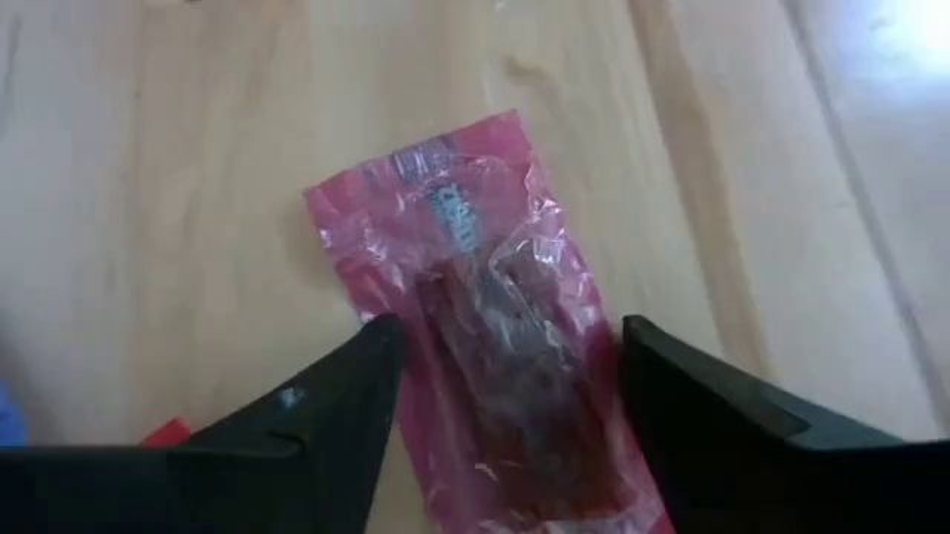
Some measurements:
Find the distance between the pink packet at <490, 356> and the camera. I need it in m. 0.10
